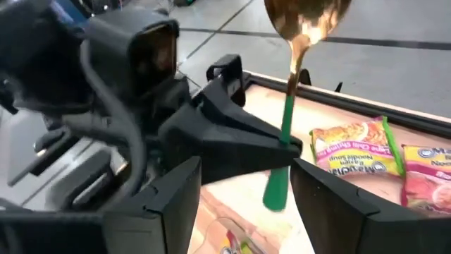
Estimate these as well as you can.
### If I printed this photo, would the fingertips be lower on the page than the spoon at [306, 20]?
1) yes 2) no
1)

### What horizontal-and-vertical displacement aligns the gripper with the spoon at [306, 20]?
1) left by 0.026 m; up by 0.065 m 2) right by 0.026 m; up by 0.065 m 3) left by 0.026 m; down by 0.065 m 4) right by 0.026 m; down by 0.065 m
2)

